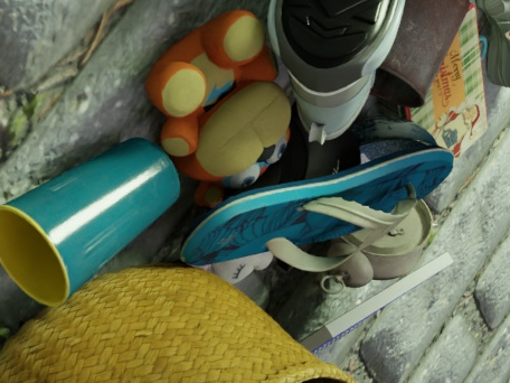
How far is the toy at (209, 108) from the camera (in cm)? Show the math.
Opposite edges: (185, 36), (261, 175)
Physical span across the line of sight ≈ 12.1 cm
Span in pixels = √((261 - 185)² + (175 - 36)²) = 158 px
Focal length ≈ 1030 px
Distance from the camera = focal length · physical span / span in pixels = 1030 · 12.1 / 158 = 78.9 cm
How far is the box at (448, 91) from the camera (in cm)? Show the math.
Opposite edges: (475, 9), (403, 116)
Physical span across the line of sight ≈ 13.3 cm
Span in pixels = √((475 - 403)² + (116 - 9)²) = 129 px
Distance from the camera = focal length · physical span / span in pixels = 1030 · 13.3 / 129 = 106.2 cm
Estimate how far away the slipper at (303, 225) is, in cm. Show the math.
Opposite edges: (184, 240), (450, 172)
Physical span across the line of sight ≈ 23.0 cm
Span in pixels = √((450 - 184)² + (240 - 172)²) = 275 px
Distance from the camera = focal length · physical span / span in pixels = 1030 · 23.0 / 275 = 86.1 cm
